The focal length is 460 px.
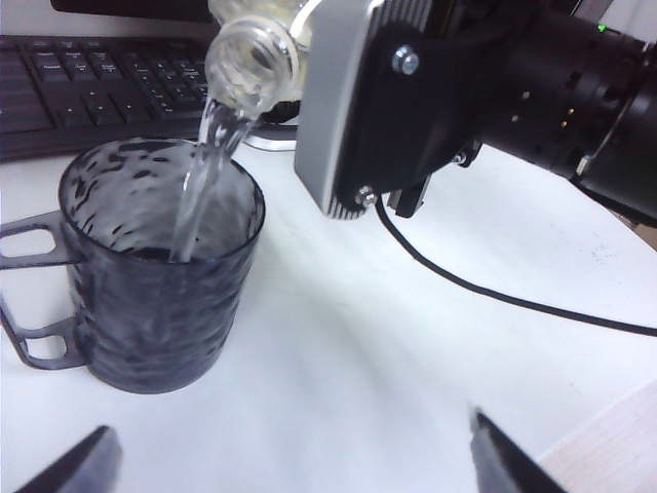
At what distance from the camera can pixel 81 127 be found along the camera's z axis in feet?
1.01

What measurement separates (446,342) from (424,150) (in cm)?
18.6

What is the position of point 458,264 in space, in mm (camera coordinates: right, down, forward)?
(95, 13, 364)

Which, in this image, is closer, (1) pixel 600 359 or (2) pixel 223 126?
(2) pixel 223 126

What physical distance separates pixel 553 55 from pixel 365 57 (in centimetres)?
7.7

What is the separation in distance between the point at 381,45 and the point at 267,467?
0.613ft

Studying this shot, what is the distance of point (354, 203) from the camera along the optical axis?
15.0 cm

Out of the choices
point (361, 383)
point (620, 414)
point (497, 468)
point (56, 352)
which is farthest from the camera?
point (620, 414)

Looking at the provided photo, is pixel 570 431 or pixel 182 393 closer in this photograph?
pixel 182 393

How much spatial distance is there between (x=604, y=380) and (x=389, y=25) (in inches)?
12.19

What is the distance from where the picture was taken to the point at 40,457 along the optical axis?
0.19 m

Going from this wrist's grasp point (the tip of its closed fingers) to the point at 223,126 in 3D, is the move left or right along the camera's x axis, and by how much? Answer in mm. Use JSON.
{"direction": "left", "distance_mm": 31}

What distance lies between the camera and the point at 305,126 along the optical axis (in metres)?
0.15

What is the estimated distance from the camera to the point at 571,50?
156 mm

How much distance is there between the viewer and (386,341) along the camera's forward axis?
0.948 ft

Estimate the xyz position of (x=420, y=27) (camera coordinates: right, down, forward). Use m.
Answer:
(0.021, -0.057, 0.120)

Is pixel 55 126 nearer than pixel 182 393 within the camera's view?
No

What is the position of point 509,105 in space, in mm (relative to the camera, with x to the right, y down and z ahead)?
(60, -50, 164)

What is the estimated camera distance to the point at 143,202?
0.612 ft

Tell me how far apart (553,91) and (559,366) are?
22.5 cm

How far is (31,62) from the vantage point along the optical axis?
0.33 metres

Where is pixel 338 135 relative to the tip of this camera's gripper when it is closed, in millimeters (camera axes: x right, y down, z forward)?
(10, -70, 38)

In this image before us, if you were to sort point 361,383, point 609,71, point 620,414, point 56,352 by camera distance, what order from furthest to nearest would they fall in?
point 620,414 → point 361,383 → point 56,352 → point 609,71

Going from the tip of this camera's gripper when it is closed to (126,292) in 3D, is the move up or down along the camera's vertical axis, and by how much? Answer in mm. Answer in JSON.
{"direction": "up", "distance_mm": 23}

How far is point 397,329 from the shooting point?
0.981 feet

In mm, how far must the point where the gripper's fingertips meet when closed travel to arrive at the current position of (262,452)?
141
